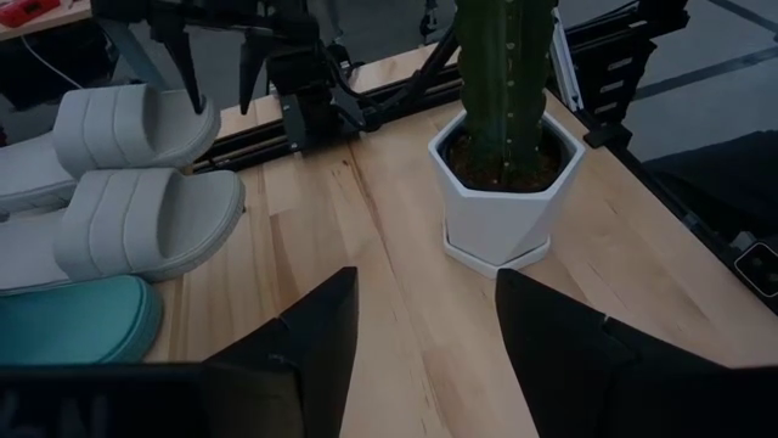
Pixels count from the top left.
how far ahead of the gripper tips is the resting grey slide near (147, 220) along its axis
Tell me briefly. Looks like 0.20 metres.
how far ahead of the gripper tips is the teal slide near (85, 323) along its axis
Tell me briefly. Looks like 0.15 metres.
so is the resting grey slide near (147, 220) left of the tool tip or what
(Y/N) Y
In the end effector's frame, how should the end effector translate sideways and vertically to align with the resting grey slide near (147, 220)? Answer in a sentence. Move 0.21 metres left and 0.05 metres down.
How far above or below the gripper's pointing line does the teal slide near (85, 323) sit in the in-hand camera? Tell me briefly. 0.11 metres down in the wrist view.
